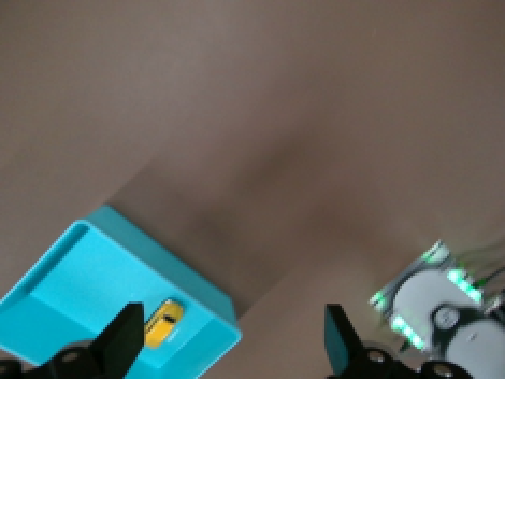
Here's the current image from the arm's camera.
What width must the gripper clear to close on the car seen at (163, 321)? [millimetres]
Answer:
Around 46 mm, I'd say.
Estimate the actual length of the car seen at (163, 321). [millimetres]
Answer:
I make the car seen at (163, 321) about 99 mm.
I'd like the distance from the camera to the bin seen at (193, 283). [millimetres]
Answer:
Roughly 526 mm.
